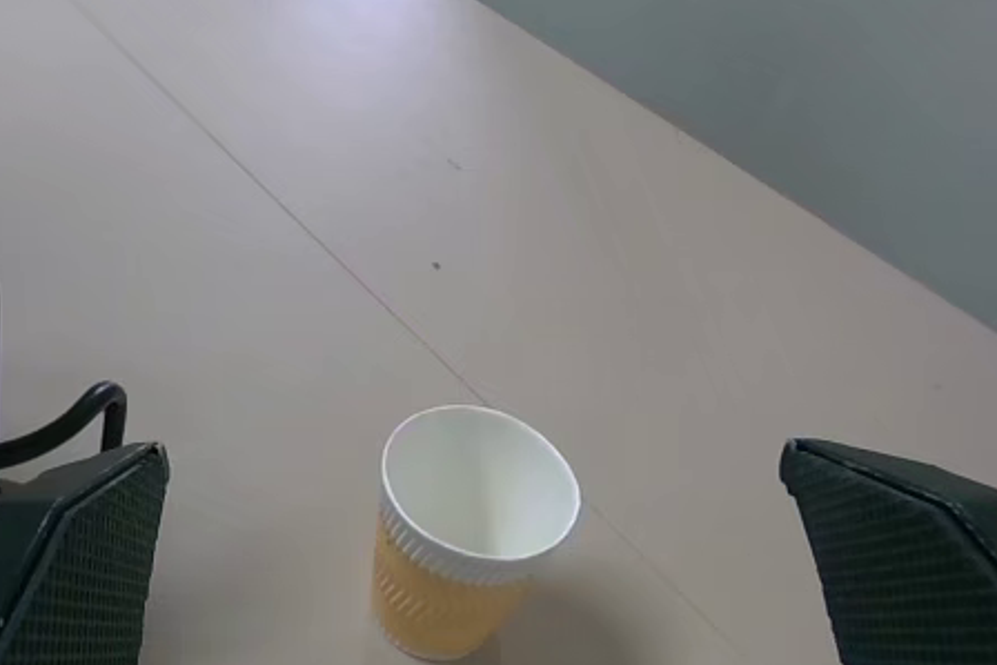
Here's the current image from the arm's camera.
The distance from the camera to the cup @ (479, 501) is 34.0 centimeters.
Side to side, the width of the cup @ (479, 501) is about 6.4 centimeters.
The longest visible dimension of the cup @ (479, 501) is 9.6 centimeters.
